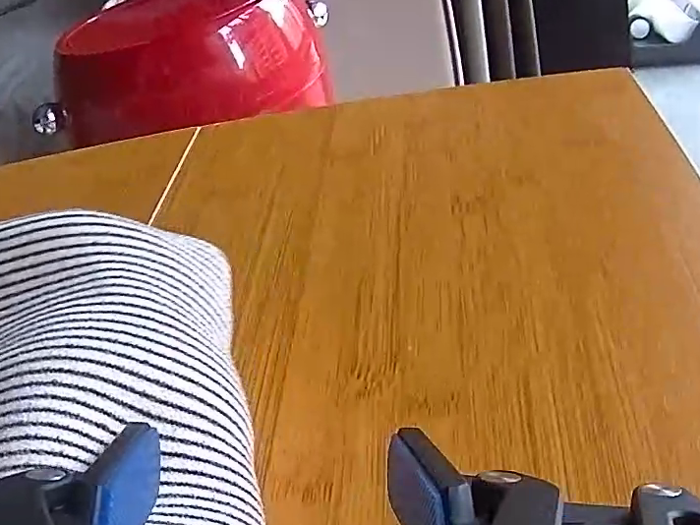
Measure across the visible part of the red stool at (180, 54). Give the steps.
Actual size ≈ 23.8 cm
Edges: (55, 76), (317, 31)
Apparent size = √((317 − 55)² + (76 − 31)²) = 266 px
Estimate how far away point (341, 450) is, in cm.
22.6
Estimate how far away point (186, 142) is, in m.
0.45
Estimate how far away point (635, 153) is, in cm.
31.8
